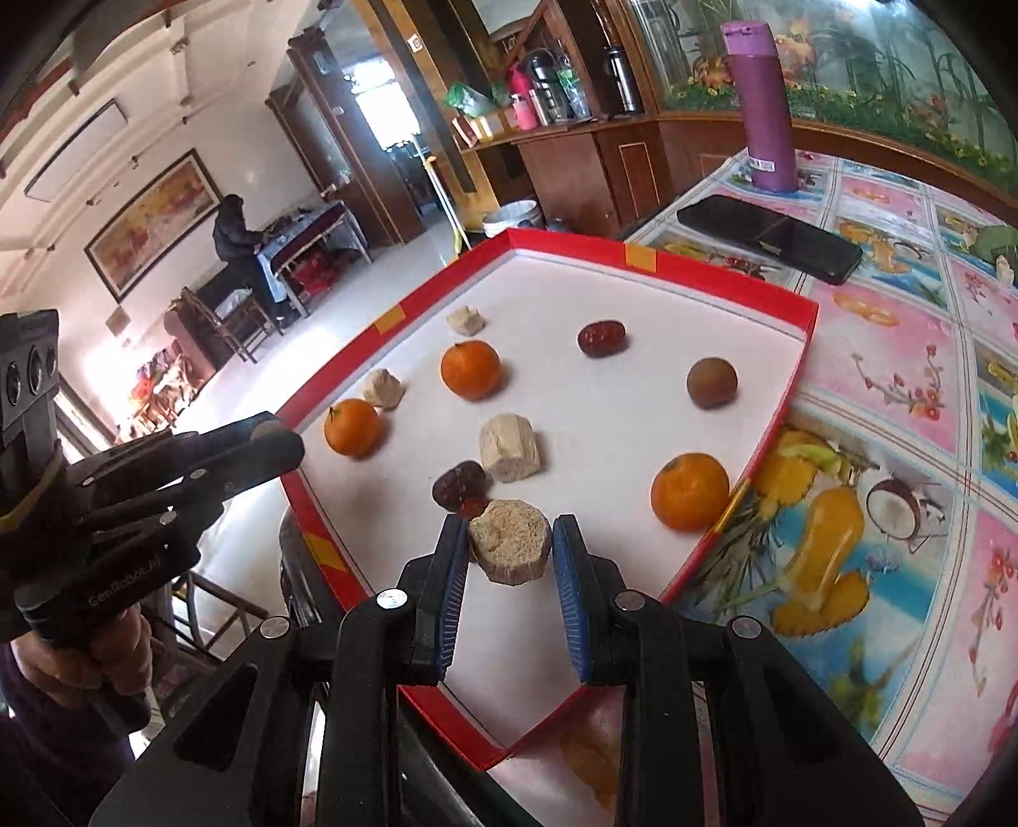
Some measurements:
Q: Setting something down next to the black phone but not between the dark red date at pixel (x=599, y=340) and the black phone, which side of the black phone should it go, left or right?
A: right
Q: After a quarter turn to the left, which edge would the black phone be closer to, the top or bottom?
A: top
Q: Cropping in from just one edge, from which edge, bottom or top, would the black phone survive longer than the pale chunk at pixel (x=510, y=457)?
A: bottom
